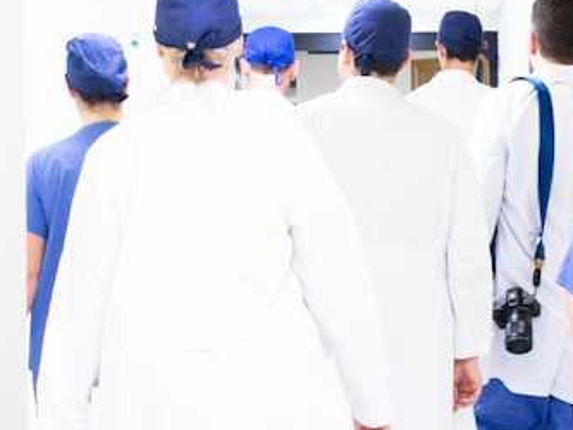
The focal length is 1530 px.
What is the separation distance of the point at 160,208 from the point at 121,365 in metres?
0.25

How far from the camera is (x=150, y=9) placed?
9.54 metres

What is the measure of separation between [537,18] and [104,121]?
1.04 m

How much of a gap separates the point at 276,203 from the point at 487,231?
3.79ft

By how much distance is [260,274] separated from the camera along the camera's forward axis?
93.5 inches

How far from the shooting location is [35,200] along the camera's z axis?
3337 millimetres

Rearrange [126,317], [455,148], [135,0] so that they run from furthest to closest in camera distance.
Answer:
[135,0]
[455,148]
[126,317]

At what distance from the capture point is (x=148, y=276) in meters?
2.34

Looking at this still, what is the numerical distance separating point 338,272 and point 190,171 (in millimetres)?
291

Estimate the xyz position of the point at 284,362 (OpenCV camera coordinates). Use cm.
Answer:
(0, 23, 235)

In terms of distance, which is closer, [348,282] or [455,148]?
[348,282]

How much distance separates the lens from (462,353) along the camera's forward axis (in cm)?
339

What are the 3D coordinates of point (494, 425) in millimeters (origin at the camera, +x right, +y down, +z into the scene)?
(517, 523, 3756)

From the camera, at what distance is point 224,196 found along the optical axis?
7.78ft

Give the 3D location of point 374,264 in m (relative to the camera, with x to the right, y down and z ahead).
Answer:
(0.19, 0.11, 3.34)

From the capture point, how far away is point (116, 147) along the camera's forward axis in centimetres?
243

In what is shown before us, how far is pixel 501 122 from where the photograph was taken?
3512mm

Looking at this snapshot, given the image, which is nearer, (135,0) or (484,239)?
(484,239)

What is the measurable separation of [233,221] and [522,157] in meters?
1.31

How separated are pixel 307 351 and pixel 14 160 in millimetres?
610

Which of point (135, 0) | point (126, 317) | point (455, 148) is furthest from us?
point (135, 0)

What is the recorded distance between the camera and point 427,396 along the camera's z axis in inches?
132

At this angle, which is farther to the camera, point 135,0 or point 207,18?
point 135,0
